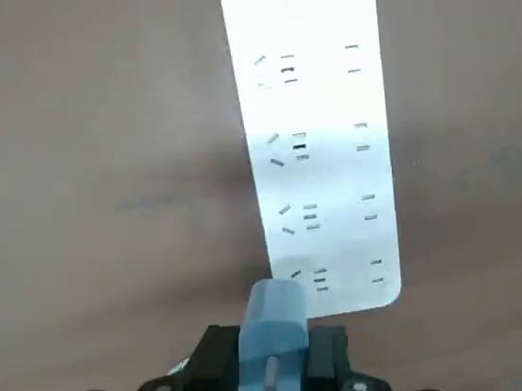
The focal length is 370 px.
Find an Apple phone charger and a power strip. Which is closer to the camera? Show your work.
Apple phone charger: at (273, 344), depth ≈ 13.1 cm
Power strip: at (314, 155), depth ≈ 21.1 cm
Compare the depths: 13.1 < 21.1
Answer: Apple phone charger
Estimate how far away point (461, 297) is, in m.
0.26
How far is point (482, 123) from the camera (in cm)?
23.2
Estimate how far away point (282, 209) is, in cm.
21.8
